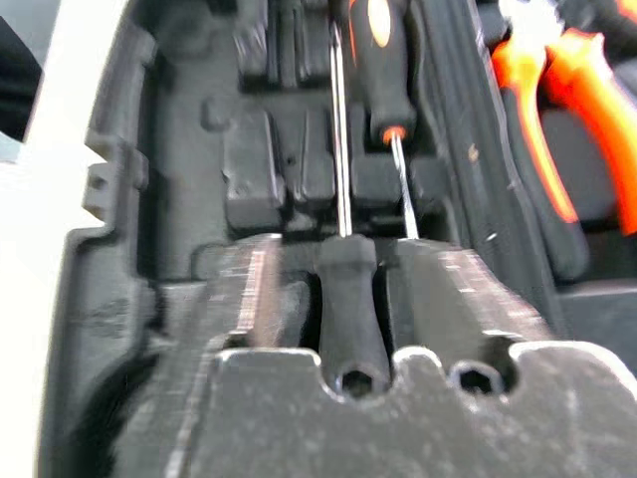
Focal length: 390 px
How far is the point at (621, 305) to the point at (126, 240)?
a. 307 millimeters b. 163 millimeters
b
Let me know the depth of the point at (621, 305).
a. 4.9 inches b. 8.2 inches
a
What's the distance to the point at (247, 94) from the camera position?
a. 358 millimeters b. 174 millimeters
b
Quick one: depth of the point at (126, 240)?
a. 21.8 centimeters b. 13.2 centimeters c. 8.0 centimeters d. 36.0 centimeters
b
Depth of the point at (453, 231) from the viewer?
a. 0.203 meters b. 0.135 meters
b
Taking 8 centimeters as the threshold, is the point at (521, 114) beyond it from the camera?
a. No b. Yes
b
